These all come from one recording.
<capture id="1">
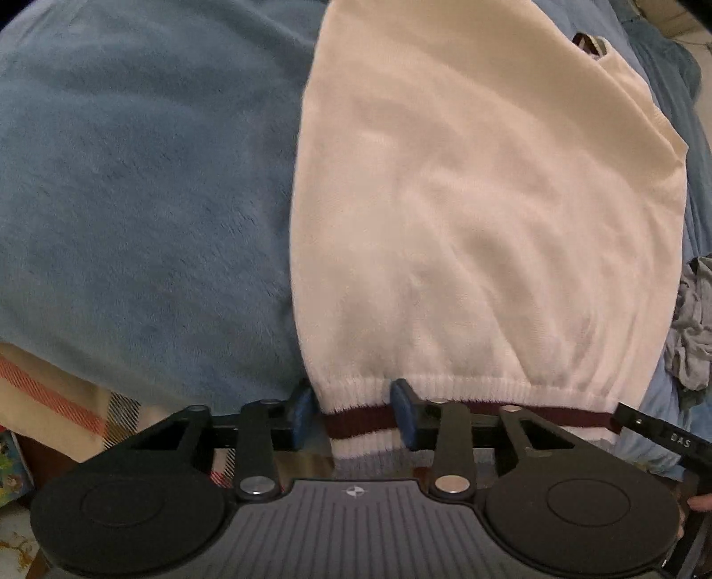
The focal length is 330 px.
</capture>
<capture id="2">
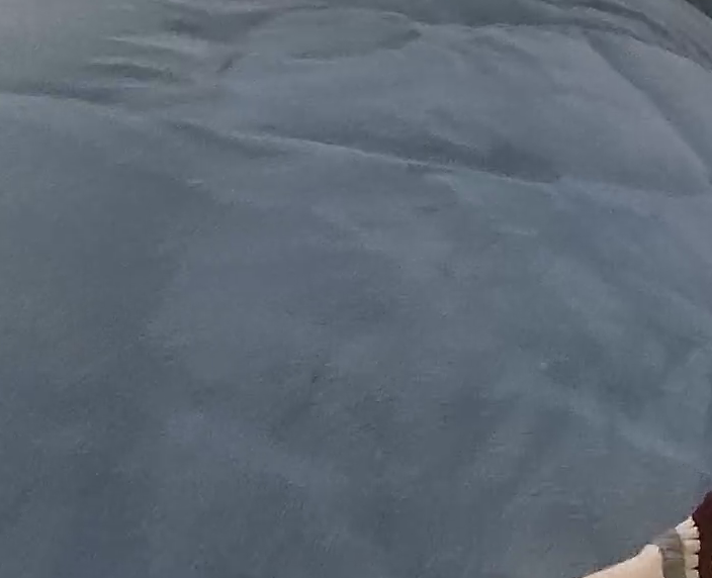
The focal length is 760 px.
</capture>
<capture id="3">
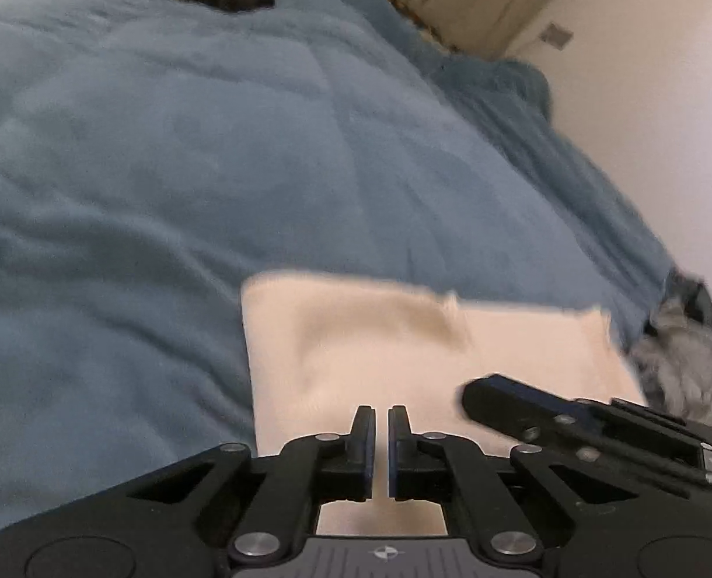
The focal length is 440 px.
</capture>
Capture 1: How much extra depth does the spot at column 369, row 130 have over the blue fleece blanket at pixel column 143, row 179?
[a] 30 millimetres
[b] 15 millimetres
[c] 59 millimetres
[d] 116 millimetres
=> [c]
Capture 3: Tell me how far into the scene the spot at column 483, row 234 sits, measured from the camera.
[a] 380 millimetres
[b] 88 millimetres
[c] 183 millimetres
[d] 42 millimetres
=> [a]
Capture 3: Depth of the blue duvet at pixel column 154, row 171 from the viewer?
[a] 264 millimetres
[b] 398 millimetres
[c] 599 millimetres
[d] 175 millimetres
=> [a]
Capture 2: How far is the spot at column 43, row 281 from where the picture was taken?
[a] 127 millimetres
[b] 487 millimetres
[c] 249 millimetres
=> [c]
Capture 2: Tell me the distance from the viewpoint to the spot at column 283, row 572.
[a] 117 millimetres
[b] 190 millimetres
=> [b]
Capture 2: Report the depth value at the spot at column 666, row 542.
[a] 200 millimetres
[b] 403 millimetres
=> [a]
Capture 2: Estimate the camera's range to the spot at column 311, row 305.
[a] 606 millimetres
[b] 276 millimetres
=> [b]
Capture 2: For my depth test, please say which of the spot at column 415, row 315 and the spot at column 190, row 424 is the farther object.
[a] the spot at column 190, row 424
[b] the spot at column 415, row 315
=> [b]
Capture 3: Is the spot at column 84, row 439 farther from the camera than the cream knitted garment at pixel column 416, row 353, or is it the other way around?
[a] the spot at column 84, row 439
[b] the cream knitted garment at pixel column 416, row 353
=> [b]
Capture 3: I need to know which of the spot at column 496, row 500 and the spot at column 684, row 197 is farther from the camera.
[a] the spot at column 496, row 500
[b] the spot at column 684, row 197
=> [b]
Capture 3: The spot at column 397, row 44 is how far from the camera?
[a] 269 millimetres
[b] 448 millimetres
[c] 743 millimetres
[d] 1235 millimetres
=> [d]
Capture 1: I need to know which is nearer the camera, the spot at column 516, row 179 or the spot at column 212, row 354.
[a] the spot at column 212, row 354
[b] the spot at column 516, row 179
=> [a]
